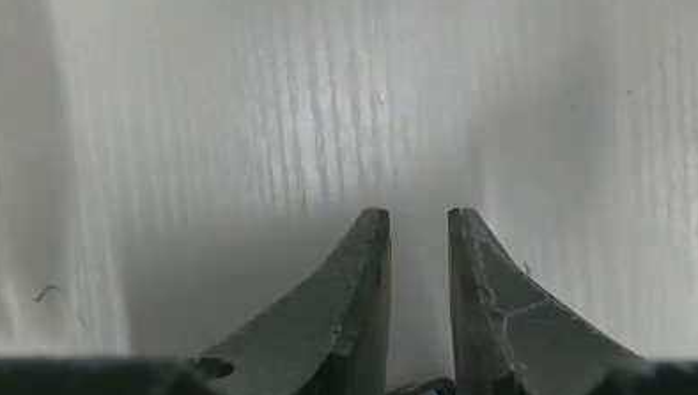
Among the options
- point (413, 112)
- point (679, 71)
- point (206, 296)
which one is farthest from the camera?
point (206, 296)

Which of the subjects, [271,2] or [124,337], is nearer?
[271,2]

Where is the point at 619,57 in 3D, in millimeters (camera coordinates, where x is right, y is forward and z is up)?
(62, 170, 32)

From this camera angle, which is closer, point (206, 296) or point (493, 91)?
point (493, 91)

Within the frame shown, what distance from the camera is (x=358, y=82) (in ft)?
0.620

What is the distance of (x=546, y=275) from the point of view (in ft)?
0.622

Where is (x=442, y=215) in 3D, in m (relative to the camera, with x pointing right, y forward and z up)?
(0.024, 0.193, -0.004)

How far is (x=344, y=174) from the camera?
197 millimetres

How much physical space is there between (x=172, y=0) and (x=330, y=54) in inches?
1.71

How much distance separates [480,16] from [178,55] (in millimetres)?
79

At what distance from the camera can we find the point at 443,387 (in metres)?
0.203

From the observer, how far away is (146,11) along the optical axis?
0.199 metres

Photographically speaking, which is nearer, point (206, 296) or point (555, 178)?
point (555, 178)

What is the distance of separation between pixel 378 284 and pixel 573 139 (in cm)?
8.6

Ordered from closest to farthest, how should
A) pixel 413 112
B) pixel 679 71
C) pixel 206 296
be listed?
1. pixel 679 71
2. pixel 413 112
3. pixel 206 296

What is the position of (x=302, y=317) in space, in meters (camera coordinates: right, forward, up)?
(-0.005, 0.092, -0.014)

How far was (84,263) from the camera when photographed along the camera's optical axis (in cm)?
22.8

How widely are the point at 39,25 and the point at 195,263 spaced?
76mm

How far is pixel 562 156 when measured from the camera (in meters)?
0.180

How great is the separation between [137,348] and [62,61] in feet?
0.275

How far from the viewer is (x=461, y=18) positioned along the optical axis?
177 millimetres

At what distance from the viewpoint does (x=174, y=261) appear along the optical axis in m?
0.219

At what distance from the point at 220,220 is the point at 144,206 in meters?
0.022
